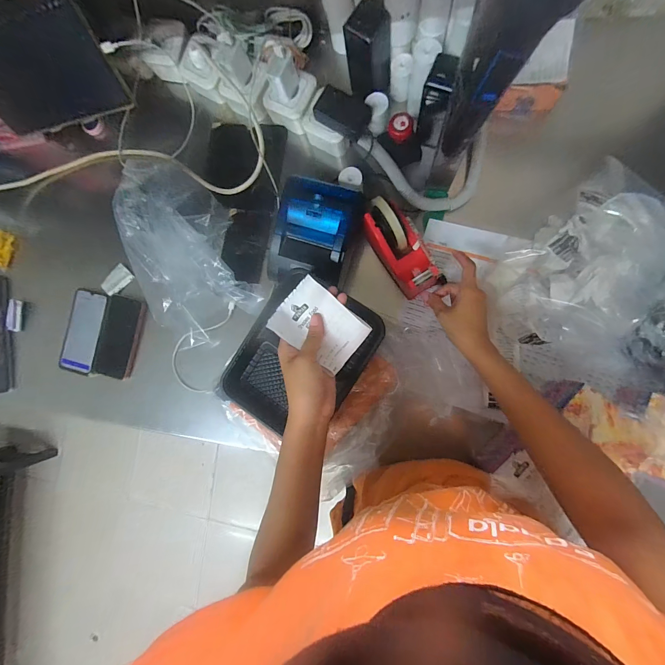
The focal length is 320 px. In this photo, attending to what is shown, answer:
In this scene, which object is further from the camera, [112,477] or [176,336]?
[112,477]

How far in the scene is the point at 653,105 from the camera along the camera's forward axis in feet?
1.789

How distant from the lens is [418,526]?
0.817 feet

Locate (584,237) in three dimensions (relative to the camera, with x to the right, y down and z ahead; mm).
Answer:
(363, -137, 460)

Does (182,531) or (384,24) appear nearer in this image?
(384,24)

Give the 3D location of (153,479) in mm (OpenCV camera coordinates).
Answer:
(-792, 652, 1417)

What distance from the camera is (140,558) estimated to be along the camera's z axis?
1355 millimetres

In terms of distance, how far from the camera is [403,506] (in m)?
0.275

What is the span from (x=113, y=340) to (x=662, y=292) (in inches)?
36.92

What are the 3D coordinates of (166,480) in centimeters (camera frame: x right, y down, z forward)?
(-73.2, 64.9, 140.8)

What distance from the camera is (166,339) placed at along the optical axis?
62.1 cm

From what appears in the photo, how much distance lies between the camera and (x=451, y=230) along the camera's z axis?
0.545m

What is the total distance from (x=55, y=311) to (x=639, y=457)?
1.112 meters

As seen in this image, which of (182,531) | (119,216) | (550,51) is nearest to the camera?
(550,51)

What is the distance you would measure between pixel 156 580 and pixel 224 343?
1.305 metres

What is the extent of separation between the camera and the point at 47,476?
136.9 centimetres

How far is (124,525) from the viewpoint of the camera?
138.6 centimetres

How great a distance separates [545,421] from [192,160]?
735mm

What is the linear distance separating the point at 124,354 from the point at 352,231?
1.789 ft

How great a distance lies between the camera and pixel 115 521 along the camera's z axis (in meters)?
1.381

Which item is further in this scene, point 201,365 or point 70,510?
point 70,510

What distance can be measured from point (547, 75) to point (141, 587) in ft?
6.541

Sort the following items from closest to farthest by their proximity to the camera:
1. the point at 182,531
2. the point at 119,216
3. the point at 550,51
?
the point at 550,51
the point at 119,216
the point at 182,531
